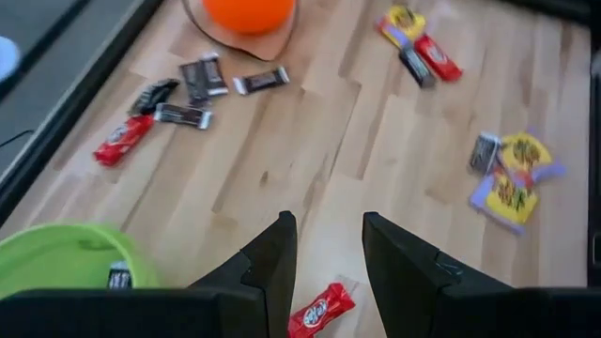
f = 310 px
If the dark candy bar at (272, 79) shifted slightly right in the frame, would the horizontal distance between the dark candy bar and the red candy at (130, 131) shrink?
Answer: No.
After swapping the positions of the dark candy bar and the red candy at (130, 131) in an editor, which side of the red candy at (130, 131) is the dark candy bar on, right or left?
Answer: Left.
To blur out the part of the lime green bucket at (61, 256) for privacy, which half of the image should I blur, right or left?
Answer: Left.
